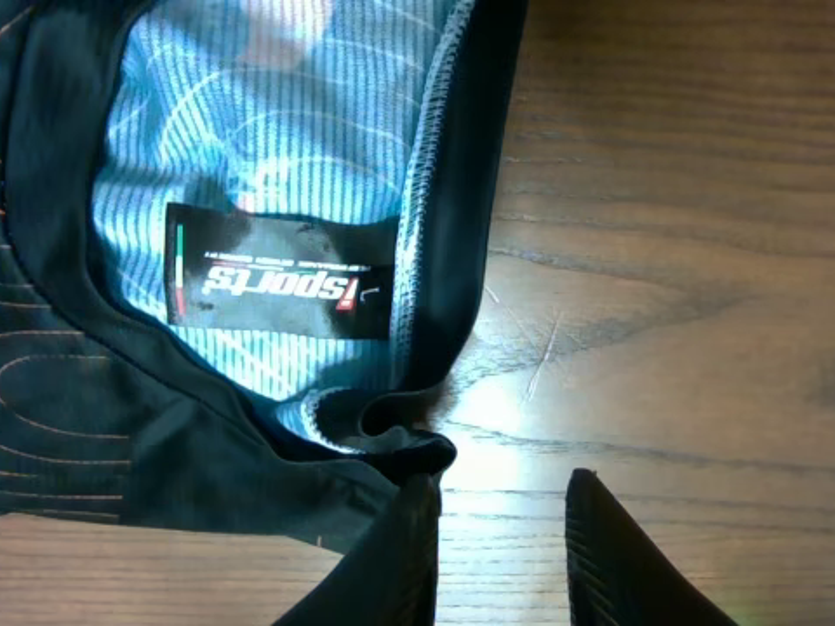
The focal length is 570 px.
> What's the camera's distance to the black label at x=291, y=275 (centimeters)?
~13.8 centimeters
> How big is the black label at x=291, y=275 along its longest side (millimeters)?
~55 millimeters
